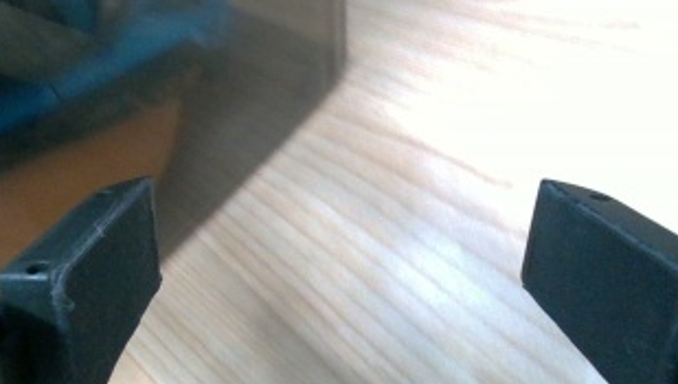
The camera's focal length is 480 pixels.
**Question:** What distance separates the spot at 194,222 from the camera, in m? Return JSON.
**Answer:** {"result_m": 0.167}

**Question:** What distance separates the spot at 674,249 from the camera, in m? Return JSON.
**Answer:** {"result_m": 0.075}

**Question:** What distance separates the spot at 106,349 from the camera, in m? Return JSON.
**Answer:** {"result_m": 0.072}

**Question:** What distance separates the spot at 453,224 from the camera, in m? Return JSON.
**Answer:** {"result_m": 0.156}

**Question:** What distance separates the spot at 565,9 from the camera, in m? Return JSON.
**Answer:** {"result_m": 0.207}

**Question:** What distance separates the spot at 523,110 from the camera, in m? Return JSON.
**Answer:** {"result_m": 0.178}

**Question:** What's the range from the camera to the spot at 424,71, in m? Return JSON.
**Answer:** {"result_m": 0.197}

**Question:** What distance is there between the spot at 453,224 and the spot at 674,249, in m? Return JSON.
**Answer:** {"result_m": 0.082}

